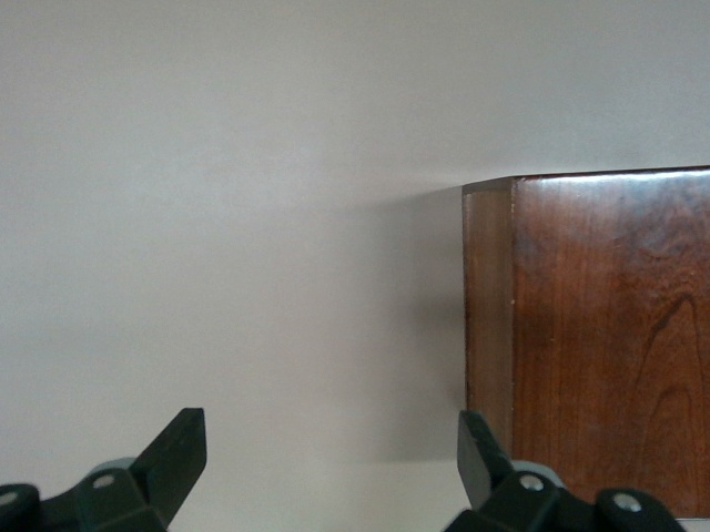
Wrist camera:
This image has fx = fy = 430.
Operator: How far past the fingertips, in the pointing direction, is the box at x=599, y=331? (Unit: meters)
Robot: 0.232 m
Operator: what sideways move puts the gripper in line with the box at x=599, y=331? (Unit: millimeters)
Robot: Right: 233 mm
